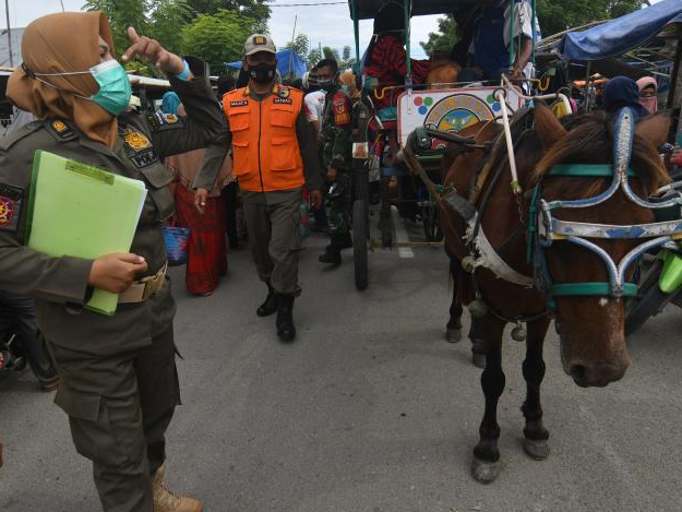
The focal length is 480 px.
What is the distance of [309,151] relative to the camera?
156 inches

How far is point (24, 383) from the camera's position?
138 inches

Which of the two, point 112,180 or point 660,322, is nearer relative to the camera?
point 112,180

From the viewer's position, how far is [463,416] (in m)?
2.85

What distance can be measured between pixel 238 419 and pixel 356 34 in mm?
4411

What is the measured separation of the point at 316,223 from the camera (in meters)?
7.57

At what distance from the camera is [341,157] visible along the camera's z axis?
5.28 metres

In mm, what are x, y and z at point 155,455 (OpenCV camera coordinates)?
(-807, 868, 2058)

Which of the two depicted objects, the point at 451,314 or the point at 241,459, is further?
the point at 451,314

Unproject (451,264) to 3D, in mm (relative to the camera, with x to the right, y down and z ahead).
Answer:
(803, 65, 3548)

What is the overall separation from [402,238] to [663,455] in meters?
4.35

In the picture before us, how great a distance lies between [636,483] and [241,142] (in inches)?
130

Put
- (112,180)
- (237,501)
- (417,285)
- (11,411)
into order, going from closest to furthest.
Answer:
(112,180) → (237,501) → (11,411) → (417,285)

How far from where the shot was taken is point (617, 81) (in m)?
3.77

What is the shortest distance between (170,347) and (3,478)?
4.98 ft

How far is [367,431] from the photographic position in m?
2.76

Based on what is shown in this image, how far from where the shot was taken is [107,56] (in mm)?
1654

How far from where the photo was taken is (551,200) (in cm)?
158

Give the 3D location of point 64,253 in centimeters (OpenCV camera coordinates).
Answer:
(-86, -1, 146)

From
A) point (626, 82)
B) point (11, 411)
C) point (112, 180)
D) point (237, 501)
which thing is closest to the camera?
point (112, 180)

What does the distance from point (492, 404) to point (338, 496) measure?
34.6 inches

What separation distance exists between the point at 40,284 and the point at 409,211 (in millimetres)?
4467

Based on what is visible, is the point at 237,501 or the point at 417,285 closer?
the point at 237,501
